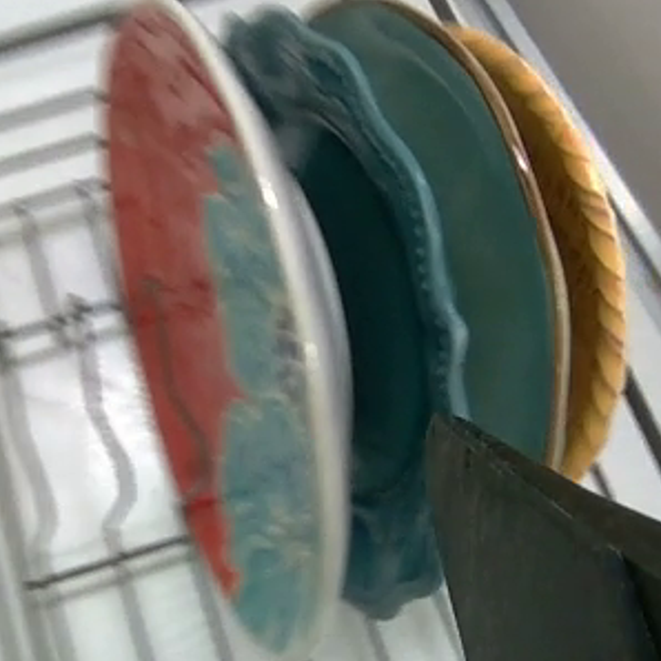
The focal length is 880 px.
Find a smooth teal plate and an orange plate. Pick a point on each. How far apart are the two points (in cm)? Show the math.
Smooth teal plate: at (478, 191), depth ≈ 21.8 cm
Orange plate: at (584, 302), depth ≈ 24.2 cm
Gap across the image ≈ 4.6 cm
Depth gap = 24.2 − 21.8 = 2.4 cm
Distance = √(gap across the image² + depth gap²) = √(4.6² + 2.4²) = 5.2 cm
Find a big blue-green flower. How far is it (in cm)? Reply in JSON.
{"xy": [271, 480], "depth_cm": 28.6}
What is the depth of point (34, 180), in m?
0.442
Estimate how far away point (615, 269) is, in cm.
23.9
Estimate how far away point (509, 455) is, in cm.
12.1
